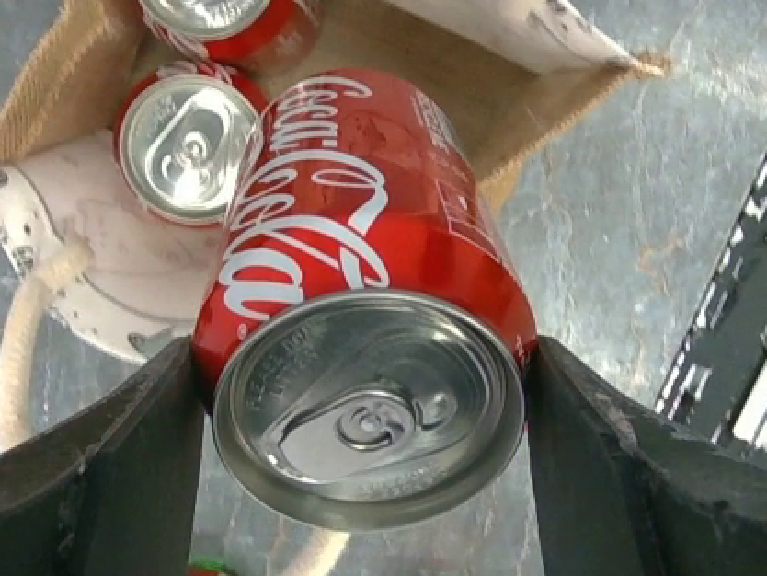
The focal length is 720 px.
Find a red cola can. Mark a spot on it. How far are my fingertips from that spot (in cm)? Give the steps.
Where the fingertips would meet: pixel (367, 347), depth ≈ 14.9 cm
Red cola can: pixel (365, 334), depth ≈ 11.7 cm
Ahead = object depth - fingertip depth = 11.7 - 14.9 = -3.2 cm
Right of the fingertips ≈ 0.0 cm
Down from the fingertips ≈ -0.6 cm
Distance = √(ahead² + right² + down²) = √((-3.2)² + 0.0² + (-0.6)²) = 3.3 cm
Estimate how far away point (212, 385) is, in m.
0.126
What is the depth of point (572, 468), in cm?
10.8
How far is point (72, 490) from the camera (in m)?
0.078
